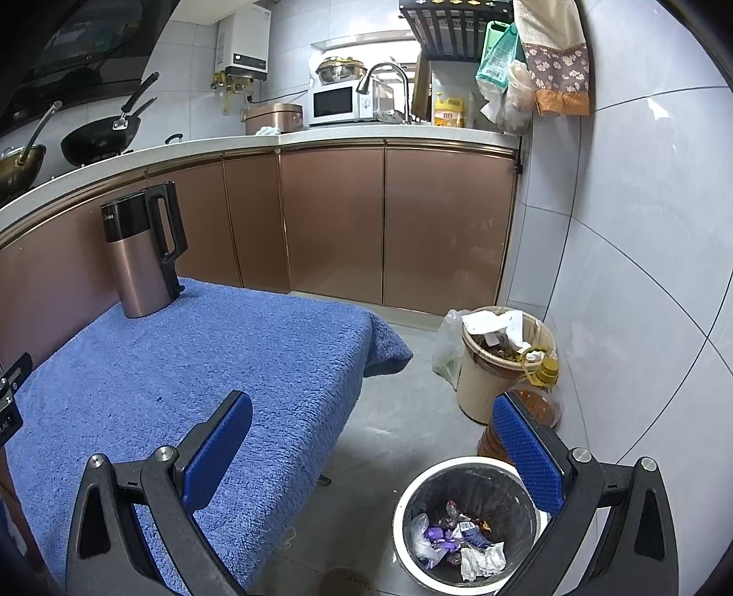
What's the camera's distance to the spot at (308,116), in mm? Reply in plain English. Close to 1322 millimeters.
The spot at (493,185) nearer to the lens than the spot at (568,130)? no
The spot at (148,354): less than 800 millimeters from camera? yes
